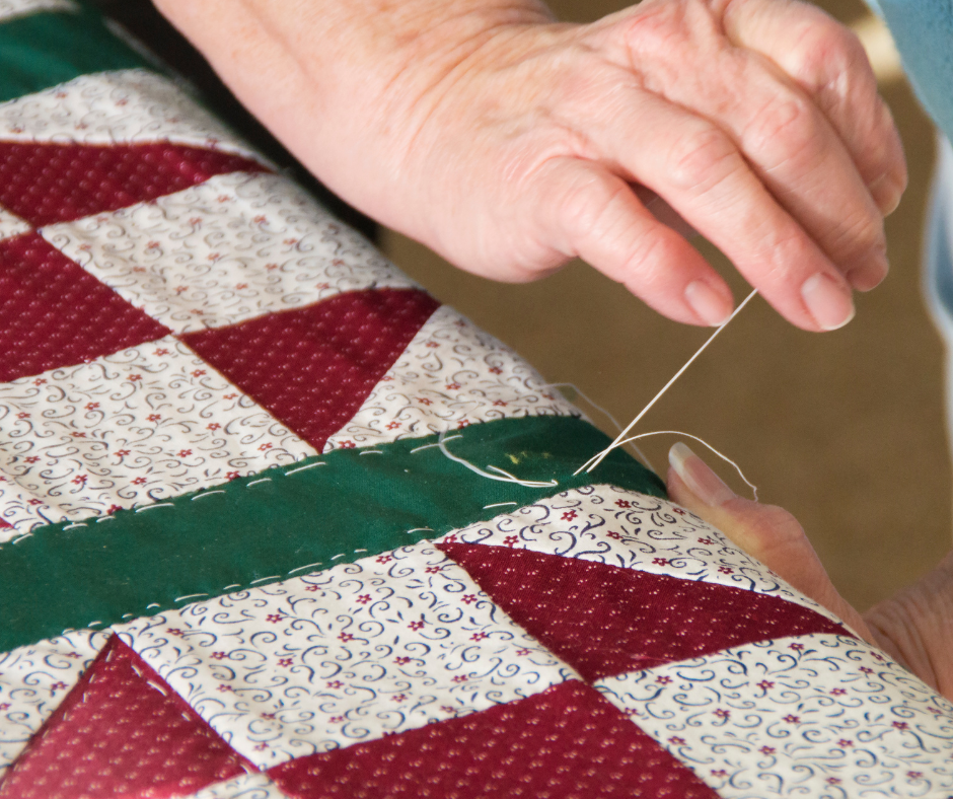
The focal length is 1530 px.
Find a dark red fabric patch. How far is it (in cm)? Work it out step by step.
Pixel: (627, 610)
Endpoints: (447, 556), (846, 635)
Span in pixels = √((846 - 447)² + (635 - 556)²) = 407 px
Actual span ≈ 10.5 cm
Distance = focal length · actual span / span in pixels = 1530 · 10.5 / 407 = 39.5 cm
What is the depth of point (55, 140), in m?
0.56
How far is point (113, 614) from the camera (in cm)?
39.5
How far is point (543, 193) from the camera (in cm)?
44.9
